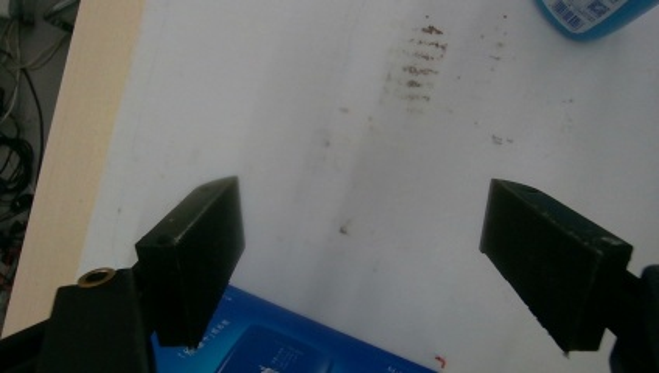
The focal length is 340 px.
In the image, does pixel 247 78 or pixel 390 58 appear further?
pixel 247 78

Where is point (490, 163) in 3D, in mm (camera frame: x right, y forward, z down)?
(128, 268, -18)

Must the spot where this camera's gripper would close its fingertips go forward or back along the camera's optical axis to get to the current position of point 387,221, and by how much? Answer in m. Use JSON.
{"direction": "forward", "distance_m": 0.169}

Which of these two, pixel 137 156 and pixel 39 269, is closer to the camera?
pixel 137 156

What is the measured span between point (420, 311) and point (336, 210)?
0.109 metres

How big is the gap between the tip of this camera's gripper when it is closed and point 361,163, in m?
0.175

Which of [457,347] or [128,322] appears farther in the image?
[457,347]

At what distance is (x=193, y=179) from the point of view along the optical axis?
1.031 ft

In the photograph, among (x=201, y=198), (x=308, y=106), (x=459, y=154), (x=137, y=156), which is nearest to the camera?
(x=201, y=198)

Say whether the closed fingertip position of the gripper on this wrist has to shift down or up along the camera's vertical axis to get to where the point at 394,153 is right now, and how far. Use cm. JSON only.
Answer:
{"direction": "up", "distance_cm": 3.5}

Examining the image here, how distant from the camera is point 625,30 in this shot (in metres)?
0.250

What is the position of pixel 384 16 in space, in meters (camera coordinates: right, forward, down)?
(0.046, 0.280, -0.142)

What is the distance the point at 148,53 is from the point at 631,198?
0.428m

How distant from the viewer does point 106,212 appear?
1.091ft

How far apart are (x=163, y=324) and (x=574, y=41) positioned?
32.1cm

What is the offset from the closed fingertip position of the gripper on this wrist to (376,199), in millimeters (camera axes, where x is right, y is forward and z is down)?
(30, 171, 3)

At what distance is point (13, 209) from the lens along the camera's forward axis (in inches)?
50.31

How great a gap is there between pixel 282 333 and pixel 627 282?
232 mm

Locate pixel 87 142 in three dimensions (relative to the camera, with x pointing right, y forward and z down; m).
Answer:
(-0.257, 0.355, -0.047)

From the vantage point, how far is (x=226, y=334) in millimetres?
230

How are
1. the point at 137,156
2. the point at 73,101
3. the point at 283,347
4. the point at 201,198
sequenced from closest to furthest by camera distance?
the point at 201,198
the point at 283,347
the point at 137,156
the point at 73,101

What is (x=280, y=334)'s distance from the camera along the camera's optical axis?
25.3cm

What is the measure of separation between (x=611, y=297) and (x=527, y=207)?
0.025 metres

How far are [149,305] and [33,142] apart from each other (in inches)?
63.35

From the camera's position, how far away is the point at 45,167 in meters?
0.370

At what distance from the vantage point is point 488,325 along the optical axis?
0.271 meters

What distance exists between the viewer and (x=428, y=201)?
277 mm
